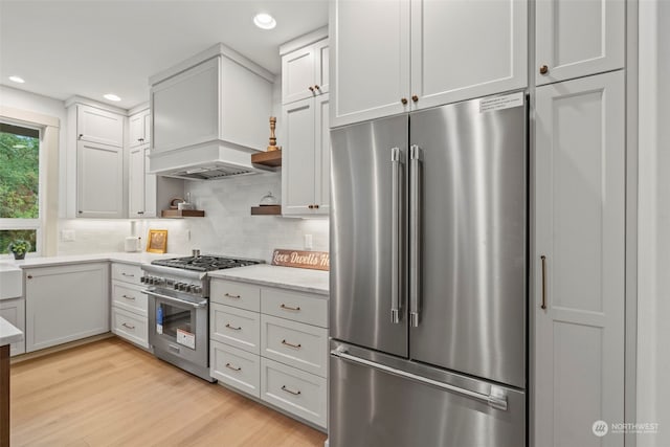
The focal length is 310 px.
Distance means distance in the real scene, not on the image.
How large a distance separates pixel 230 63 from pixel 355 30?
1.37 meters

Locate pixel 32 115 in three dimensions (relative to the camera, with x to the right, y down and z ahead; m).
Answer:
(-3.25, -1.16, 3.36)

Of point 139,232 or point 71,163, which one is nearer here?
point 71,163

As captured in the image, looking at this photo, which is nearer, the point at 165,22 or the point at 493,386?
the point at 493,386

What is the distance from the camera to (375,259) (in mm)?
1515

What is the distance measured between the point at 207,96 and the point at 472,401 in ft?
8.97

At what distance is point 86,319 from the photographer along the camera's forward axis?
3.29m

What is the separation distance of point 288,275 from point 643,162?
1.94m

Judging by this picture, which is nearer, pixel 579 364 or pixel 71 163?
pixel 579 364

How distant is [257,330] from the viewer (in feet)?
7.05

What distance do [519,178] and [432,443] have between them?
118 cm

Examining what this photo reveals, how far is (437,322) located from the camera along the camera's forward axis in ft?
4.48

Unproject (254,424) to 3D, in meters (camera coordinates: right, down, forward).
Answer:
(-0.53, 1.32, 2.04)

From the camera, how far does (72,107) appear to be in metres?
3.52

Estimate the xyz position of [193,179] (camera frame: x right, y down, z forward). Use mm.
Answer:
(-1564, -485, 3439)

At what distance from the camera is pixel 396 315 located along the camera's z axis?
1.44 m

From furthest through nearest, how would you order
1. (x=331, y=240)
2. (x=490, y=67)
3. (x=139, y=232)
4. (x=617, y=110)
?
1. (x=139, y=232)
2. (x=331, y=240)
3. (x=490, y=67)
4. (x=617, y=110)

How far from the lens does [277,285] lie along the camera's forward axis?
2029 millimetres

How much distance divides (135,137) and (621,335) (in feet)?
15.0

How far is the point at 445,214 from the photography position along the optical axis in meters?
1.34

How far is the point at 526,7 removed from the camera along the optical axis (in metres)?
1.19

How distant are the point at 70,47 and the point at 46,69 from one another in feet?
2.11

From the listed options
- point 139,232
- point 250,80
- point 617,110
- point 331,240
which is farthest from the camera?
point 139,232
